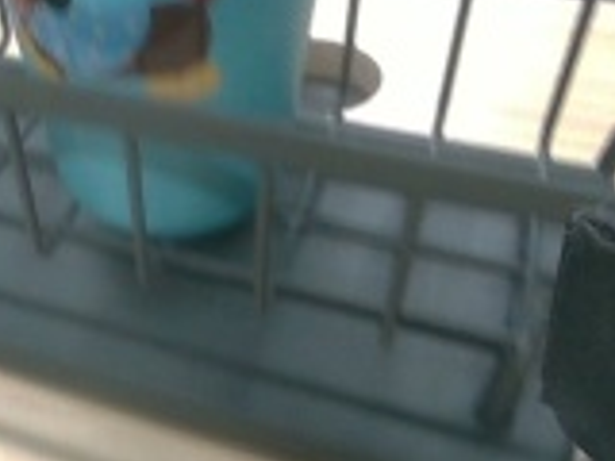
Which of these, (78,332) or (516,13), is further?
(516,13)

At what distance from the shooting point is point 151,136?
151 mm

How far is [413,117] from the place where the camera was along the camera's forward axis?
1.048 feet

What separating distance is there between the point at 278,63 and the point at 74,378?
10.2cm

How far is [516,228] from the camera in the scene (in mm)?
234

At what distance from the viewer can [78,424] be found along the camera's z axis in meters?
0.217

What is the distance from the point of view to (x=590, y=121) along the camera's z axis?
32.2 cm

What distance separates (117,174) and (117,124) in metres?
0.040

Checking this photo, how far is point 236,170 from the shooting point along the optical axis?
0.646 ft

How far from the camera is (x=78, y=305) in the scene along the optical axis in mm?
221

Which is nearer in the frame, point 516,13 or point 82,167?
point 82,167

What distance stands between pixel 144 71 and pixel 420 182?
2.23 inches

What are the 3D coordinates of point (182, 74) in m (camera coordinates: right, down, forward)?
(-0.024, -0.030, 0.161)

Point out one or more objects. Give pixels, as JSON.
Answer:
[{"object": "wire basket", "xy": [566, 182]}]

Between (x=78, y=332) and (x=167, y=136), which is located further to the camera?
(x=78, y=332)

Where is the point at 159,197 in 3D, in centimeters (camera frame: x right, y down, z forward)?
(-3.5, -0.8, 19.6)

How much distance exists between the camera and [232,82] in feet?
0.548

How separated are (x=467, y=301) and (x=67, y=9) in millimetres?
126
